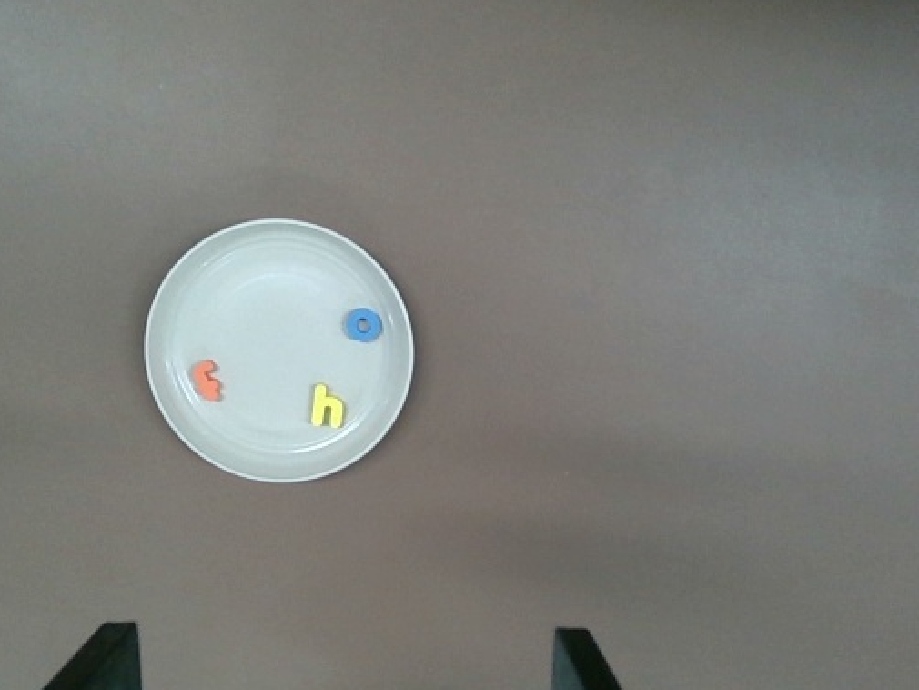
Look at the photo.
[INFO] the beige plate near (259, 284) depth: 532 millimeters
[INFO] the beige plate horizontal offset from tool tip: 91 millimeters left
[INFO] Fingers up or down in cam image for the beige plate: Up
